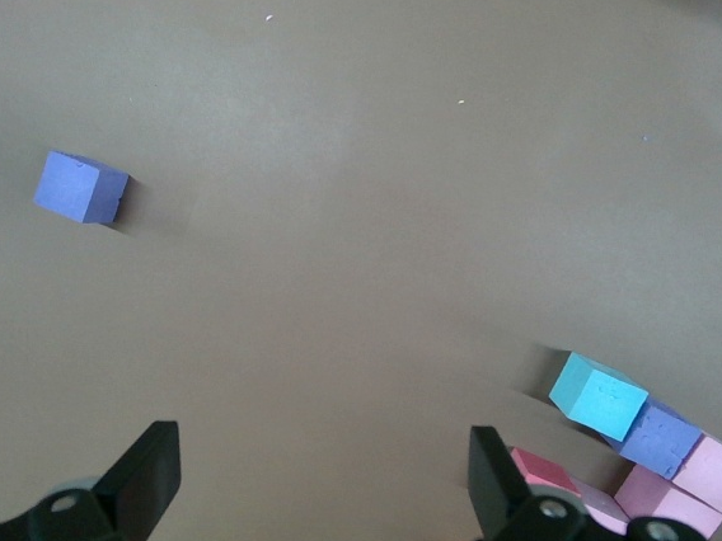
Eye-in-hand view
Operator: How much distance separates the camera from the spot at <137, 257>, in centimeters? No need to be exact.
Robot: 57
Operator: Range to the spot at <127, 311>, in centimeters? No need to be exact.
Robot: 58
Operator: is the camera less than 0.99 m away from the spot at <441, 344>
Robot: Yes
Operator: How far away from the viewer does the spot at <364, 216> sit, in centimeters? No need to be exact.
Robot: 55
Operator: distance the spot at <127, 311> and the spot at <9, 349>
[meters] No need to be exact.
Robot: 0.16
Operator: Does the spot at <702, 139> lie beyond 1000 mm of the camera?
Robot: No
